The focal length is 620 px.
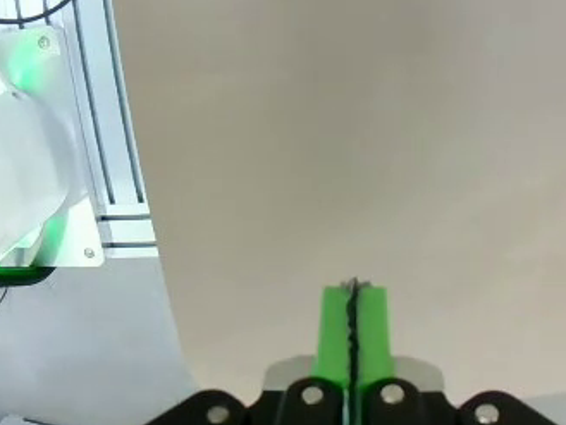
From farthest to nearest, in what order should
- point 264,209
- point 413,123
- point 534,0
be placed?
1. point 264,209
2. point 413,123
3. point 534,0

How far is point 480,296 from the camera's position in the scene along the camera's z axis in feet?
1.360

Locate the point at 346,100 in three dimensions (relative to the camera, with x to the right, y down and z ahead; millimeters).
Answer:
(38, -67, 365)

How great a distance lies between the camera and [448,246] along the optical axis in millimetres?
401

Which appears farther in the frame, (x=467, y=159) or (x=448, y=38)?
(x=467, y=159)

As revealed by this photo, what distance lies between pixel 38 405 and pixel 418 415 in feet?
6.144

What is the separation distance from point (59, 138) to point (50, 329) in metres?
1.180

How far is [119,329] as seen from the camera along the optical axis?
1.533 metres

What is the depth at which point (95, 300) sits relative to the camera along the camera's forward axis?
1505 millimetres

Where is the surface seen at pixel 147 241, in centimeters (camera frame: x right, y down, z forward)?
(-13.5, 3.0, 60.0)

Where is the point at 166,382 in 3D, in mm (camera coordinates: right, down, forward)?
(-314, 457, 1586)

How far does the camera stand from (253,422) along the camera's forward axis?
0.345ft

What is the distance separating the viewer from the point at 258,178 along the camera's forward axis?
0.393 meters

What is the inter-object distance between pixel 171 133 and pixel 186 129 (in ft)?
0.035

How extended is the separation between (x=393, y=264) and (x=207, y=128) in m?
0.153

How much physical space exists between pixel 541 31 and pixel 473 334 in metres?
0.220

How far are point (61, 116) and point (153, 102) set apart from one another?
209 mm

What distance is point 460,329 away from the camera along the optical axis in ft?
1.406

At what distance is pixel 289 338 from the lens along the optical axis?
1.460 ft

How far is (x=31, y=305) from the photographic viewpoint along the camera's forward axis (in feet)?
5.075

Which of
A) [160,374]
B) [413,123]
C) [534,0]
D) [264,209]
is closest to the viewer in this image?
[534,0]

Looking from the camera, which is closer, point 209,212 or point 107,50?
point 209,212
